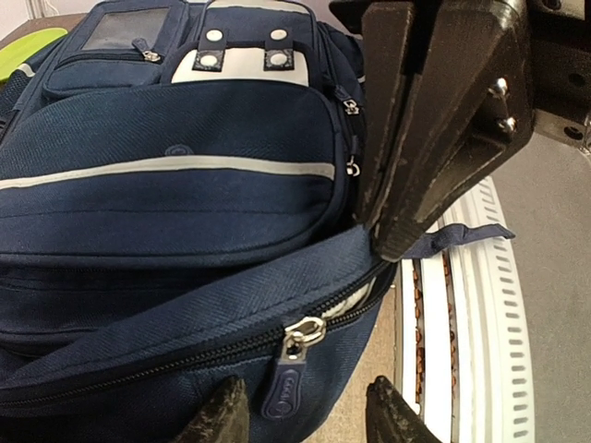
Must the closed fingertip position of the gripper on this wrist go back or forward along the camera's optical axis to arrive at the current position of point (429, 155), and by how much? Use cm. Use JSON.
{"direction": "back", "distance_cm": 1.7}

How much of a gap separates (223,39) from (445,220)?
0.256m

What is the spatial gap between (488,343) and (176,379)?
22.2cm

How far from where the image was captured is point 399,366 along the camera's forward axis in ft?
0.606

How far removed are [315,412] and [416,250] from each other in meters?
0.158

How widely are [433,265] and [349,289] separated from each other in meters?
0.167

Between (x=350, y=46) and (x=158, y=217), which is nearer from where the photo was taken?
(x=158, y=217)

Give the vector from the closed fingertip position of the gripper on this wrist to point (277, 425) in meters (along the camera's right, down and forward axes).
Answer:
(-0.011, 0.018, 0.006)

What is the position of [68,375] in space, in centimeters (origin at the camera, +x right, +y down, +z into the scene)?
(-6.8, 4.2, 6.6)

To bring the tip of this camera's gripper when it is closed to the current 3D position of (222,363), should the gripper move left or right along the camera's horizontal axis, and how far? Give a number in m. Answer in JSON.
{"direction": "left", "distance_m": 0.024}

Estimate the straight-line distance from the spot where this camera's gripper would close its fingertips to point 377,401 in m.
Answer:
0.024

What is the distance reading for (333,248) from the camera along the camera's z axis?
87 millimetres

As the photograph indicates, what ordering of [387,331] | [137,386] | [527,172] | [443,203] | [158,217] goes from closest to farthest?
[137,386] → [443,203] → [158,217] → [387,331] → [527,172]

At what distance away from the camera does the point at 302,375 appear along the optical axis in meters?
0.091

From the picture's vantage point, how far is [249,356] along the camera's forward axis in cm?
8.3

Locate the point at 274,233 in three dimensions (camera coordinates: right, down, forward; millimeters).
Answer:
(-11, 1, 113)

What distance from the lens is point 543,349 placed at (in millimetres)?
204

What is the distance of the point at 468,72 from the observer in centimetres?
6.1

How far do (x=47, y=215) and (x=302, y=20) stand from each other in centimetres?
28.4

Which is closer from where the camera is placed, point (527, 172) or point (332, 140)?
point (332, 140)

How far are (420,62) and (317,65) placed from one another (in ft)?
0.578

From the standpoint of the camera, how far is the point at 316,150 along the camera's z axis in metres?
0.144

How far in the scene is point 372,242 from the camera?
0.298ft

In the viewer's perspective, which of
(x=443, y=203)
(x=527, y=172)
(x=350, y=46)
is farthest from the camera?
(x=527, y=172)

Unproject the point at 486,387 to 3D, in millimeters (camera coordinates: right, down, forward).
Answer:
(135, 115, 182)

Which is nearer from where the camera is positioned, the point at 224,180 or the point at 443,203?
the point at 443,203

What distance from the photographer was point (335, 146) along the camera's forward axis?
0.146 meters
